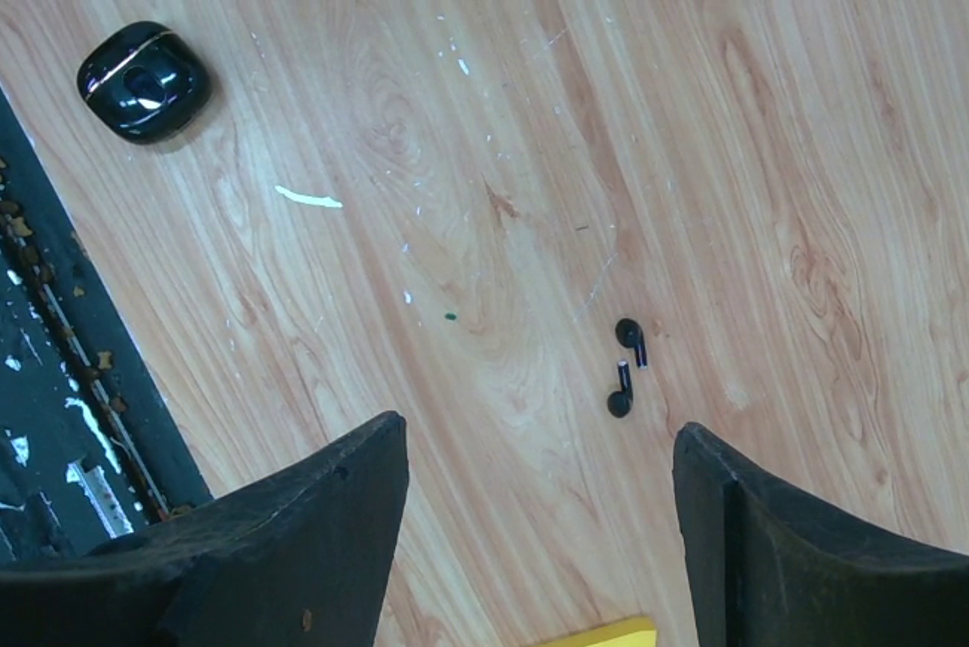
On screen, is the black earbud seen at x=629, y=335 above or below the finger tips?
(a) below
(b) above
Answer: b
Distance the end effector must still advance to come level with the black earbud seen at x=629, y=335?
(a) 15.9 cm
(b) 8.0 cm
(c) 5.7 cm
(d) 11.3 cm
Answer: a
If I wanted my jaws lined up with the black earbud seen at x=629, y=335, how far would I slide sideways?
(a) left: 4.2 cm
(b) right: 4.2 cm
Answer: b
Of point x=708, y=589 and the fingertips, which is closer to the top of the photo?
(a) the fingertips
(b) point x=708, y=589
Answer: a
